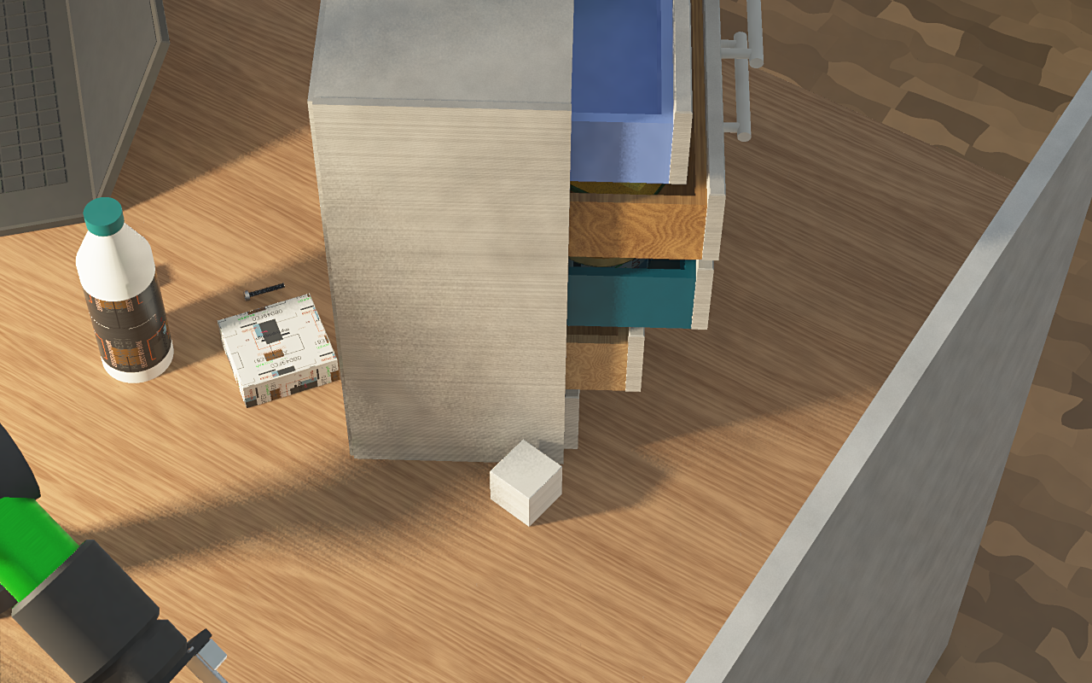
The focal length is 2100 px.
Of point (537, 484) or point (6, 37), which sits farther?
point (6, 37)

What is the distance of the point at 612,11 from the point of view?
5.134 feet

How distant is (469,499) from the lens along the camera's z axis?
170.6 cm

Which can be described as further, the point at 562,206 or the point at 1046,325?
the point at 1046,325

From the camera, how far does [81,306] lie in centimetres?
182.3

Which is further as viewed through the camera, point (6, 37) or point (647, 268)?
point (6, 37)

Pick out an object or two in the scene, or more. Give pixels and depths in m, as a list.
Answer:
- bolt (262, 291): 1.827 m
- bottle (123, 295): 1.682 m

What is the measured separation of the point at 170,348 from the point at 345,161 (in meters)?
0.41

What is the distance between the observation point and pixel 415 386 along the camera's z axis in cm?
164.6

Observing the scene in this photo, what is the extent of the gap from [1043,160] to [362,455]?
0.60 metres

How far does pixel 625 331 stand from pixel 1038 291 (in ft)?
1.47

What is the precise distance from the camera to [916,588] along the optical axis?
2.04 metres

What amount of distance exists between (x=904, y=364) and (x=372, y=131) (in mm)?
424

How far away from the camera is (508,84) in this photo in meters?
1.41

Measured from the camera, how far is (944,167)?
1.93 metres

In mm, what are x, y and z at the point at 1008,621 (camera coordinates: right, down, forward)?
(567, 343, 2569)

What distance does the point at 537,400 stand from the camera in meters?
1.66

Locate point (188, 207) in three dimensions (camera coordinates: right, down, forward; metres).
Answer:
(-0.323, -0.121, 1.893)
